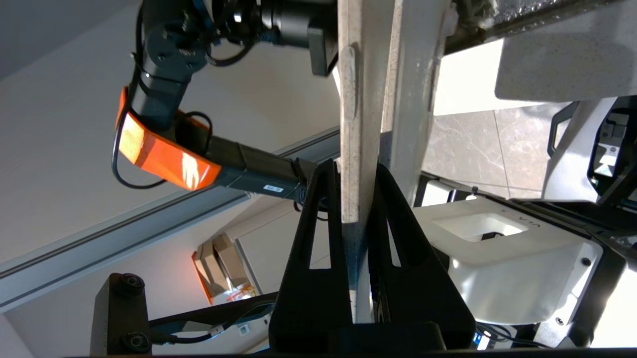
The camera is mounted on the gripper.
Input: Need depth of the spot at x=453, y=206 from the camera.
Output: 501 mm
Input: Estimate how far from the lens the spot at x=491, y=83 is.
Output: 478 mm
Input: What depth would a depth sensor at the camera report for the spot at x=587, y=220?
Output: 584 mm
Input: From this vantage point, how far off is the spot at x=603, y=118?
Output: 883 mm
Input: the depth at the spot at x=112, y=35?
Output: 591 mm
Input: depth from camera for the spot at x=19, y=228
Output: 589 mm
Input: What's the camera's distance to the spot at x=256, y=78?
Output: 700 mm
